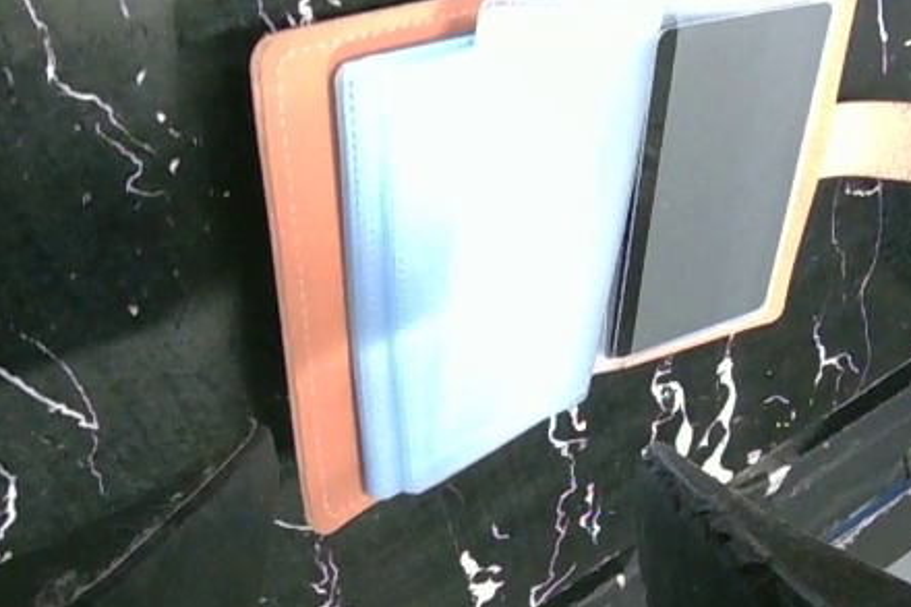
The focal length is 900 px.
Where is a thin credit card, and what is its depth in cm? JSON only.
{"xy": [738, 65], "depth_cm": 20.2}
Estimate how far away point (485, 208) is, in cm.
17.5
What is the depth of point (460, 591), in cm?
26.7
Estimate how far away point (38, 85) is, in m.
0.14
